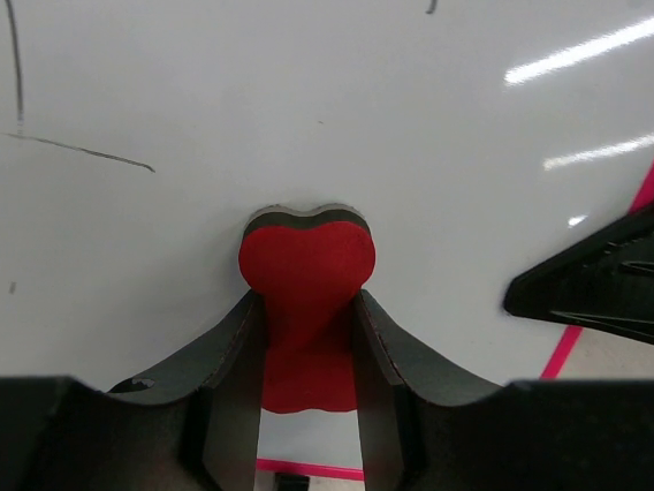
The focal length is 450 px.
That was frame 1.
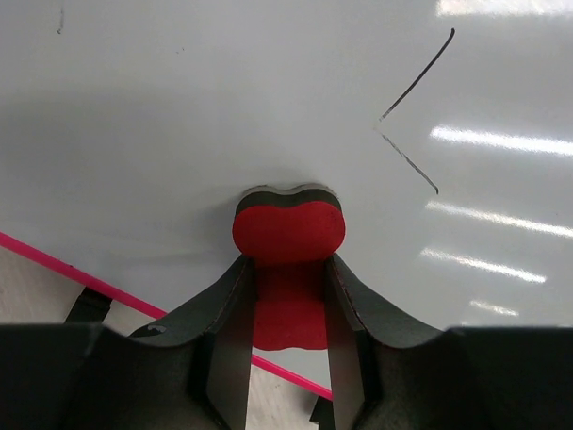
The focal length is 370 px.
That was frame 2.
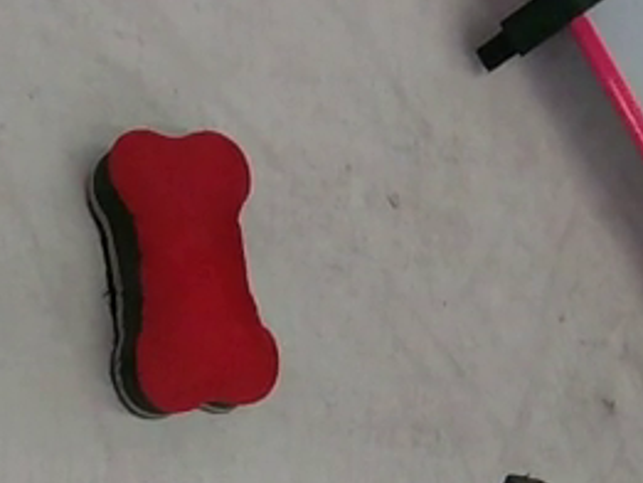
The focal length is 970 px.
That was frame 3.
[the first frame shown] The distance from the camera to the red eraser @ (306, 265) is 0.13 meters.
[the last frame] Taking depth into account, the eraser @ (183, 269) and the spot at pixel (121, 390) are 0.03 meters apart.
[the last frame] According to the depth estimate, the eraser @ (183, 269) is 0.24 meters from the camera.
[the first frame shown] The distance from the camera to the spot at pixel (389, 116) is 0.13 meters.
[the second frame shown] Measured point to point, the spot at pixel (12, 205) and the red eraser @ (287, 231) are 0.11 meters apart.
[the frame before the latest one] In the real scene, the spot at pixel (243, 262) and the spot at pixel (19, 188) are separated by 0.09 meters, point to point.
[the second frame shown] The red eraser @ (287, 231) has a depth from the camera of 0.13 meters.
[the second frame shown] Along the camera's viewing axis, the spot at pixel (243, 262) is 0.13 meters out.
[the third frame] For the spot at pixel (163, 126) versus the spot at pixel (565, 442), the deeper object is the spot at pixel (565, 442).
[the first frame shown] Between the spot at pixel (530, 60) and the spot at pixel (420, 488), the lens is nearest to the spot at pixel (420, 488).
